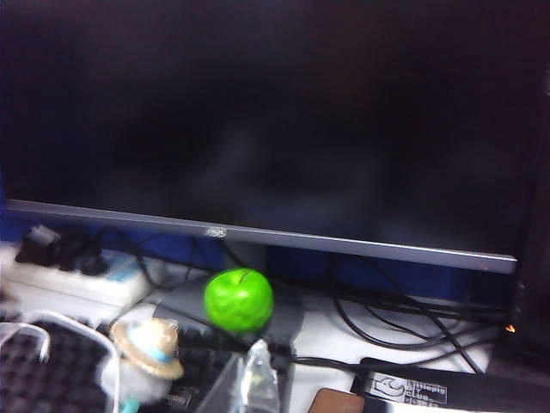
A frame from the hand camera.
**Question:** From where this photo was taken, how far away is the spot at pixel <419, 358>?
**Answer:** about 452 millimeters

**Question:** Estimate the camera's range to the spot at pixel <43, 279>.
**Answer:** about 570 millimeters

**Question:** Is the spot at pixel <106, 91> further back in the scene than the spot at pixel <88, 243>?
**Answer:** no

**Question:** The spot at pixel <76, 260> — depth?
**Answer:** about 586 millimeters

